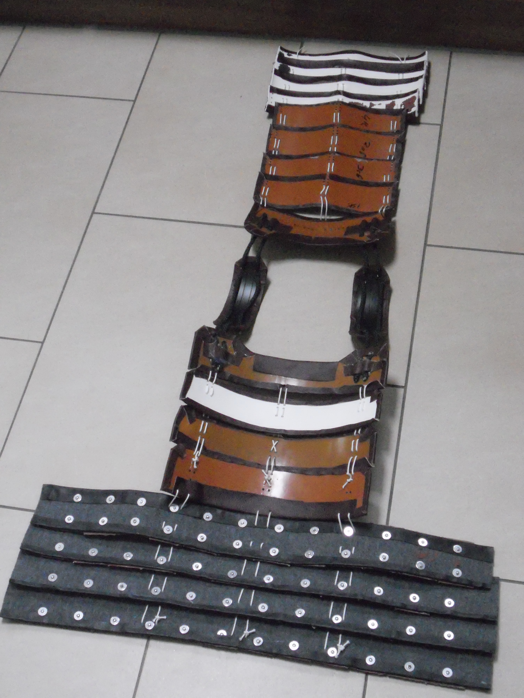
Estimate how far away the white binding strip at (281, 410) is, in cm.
166.8
